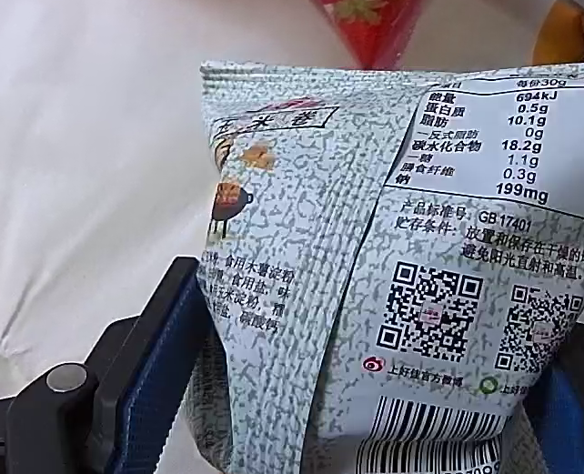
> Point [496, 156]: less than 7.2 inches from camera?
Yes.
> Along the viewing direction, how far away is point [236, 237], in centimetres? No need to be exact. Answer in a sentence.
From the viewpoint of this photo, point [236, 237] is 10 centimetres away.
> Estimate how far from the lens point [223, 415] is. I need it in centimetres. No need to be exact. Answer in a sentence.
The range from the camera to point [223, 415] is 11 centimetres.
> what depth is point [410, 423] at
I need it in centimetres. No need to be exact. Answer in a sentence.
The range from the camera to point [410, 423] is 9 centimetres.
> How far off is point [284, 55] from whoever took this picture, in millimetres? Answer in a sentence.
The range from the camera to point [284, 55] is 193 millimetres.
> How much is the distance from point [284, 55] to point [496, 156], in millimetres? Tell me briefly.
Straight-line distance, point [284, 55] to point [496, 156]: 126 millimetres.
